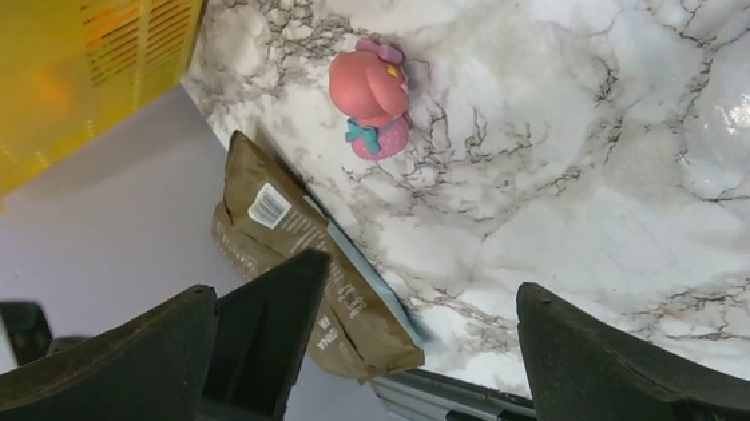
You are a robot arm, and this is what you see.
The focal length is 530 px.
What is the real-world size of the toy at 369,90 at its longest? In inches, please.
About 2.7 inches, I think.

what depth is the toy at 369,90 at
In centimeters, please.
I'd say 27.3 centimeters.

